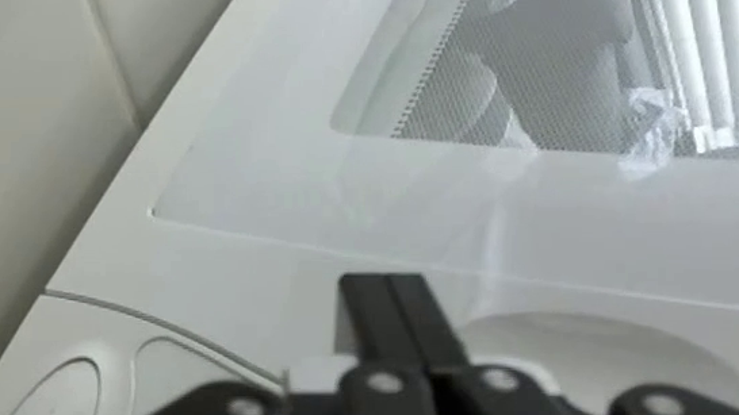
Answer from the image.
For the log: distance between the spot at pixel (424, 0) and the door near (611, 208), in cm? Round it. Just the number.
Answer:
11
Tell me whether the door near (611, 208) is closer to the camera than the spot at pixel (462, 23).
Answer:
Yes.
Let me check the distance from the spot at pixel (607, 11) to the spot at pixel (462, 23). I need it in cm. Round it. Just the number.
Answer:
5
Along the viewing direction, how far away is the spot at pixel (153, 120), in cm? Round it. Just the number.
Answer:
30
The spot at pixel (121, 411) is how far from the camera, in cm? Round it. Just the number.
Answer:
23
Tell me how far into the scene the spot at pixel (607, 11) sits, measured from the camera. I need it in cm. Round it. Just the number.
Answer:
35
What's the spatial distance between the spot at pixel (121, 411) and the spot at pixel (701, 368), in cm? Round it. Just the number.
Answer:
13
